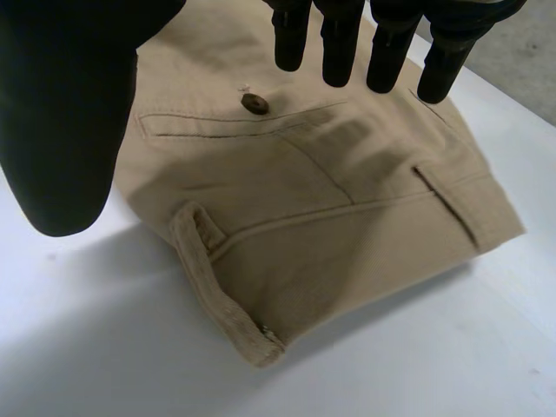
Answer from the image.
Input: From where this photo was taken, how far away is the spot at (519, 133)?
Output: 0.461 m
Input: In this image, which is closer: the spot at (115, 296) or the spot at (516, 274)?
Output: the spot at (115, 296)
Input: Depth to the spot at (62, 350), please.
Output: 0.115 m
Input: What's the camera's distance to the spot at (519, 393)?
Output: 0.161 m
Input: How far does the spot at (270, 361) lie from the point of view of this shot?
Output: 0.129 m
